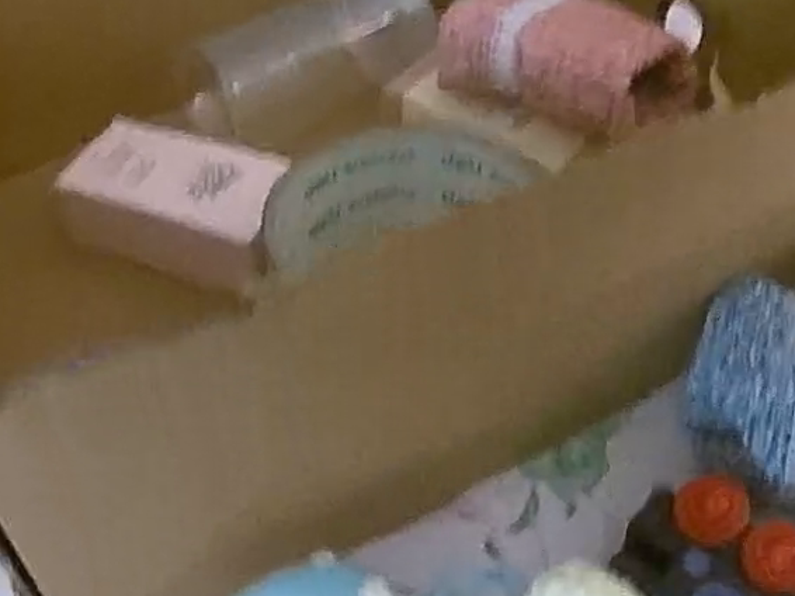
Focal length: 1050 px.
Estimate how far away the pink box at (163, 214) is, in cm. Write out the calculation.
Real size ≈ 4.7 cm
Opposite edges: (151, 267), (183, 131)
Size in the image = √((183 - 151)² + (267 - 131)²) = 140 px
Distance = focal length · real size / size in the image = 1050 · 4.7 / 140 = 35.2 cm
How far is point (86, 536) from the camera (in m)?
0.211
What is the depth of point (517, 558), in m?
0.266
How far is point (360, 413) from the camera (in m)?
0.223
